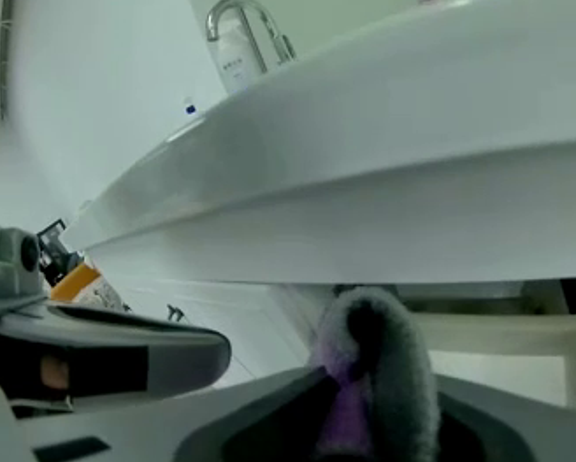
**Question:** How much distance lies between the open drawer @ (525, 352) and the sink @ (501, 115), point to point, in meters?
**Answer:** Roughly 0.238 meters.

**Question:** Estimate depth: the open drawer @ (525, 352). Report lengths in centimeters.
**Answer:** It's 16.4 centimeters away.

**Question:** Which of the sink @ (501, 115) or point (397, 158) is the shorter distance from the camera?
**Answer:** The sink @ (501, 115), by the look of it.

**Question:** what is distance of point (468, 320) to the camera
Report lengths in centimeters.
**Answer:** About 18.7 centimeters.

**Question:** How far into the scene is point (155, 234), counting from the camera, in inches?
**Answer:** 11.9 inches.

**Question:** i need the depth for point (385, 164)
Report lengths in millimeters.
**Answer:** It's roughly 84 millimeters from the lens.

